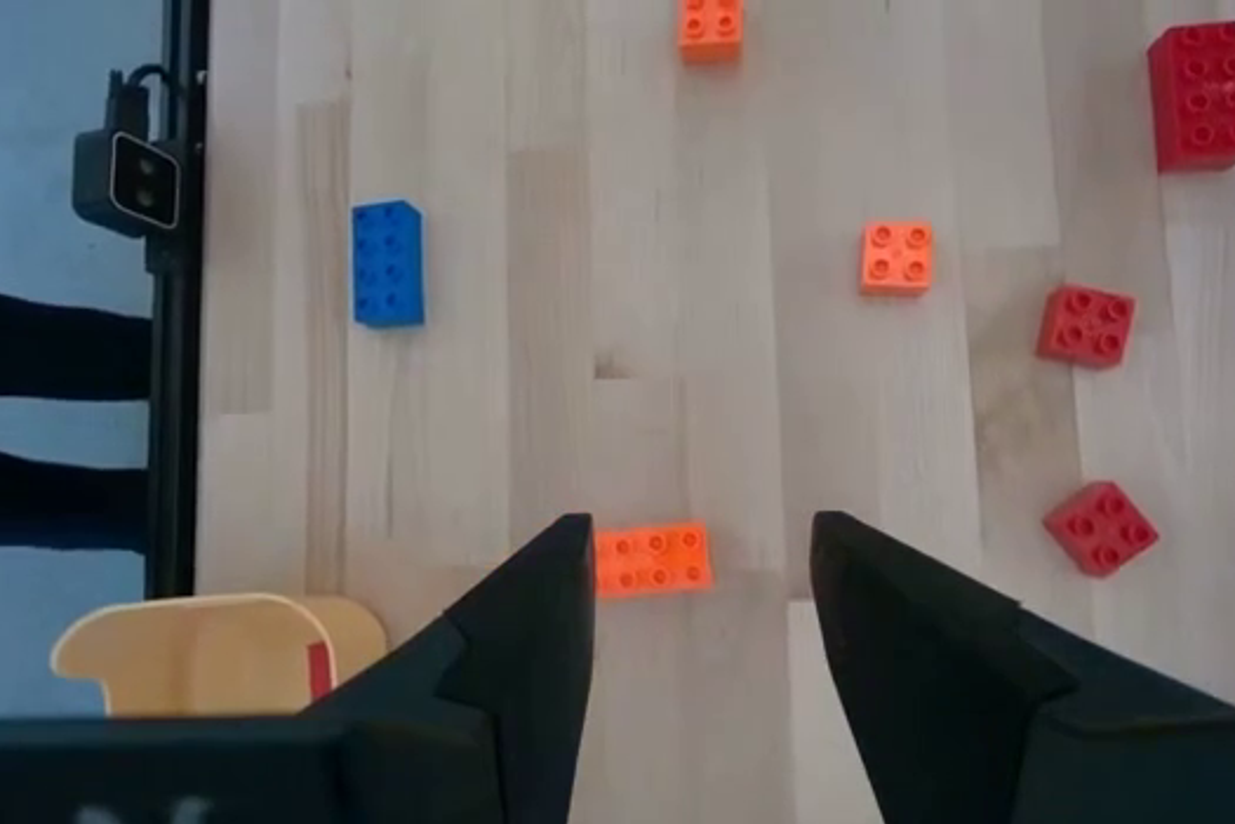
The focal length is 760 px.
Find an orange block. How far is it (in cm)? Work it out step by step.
Position in the image: (648, 556)
Opposite edges: (649, 529), (655, 592)
Apparent span = √((655 − 649)² + (592 − 529)²) = 63 px
Actual span ≈ 3.0 cm
Depth = focal length × actual span / apparent span = 760 × 3.0 / 63 = 36.2 cm
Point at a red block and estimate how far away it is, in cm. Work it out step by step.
Position in the image: (1097, 526)
Opposite edges: (1071, 554), (1130, 504)
Apparent span = √((1130 − 1071)² + (554 − 504)²) = 77 px
Actual span ≈ 3.4 cm
Depth = focal length × actual span / apparent span = 760 × 3.4 / 77 = 33.6 cm
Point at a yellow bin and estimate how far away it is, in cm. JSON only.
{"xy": [219, 655], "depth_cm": 41.9}
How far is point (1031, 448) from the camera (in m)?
0.365
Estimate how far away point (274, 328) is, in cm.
43.6
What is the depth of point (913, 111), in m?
0.387
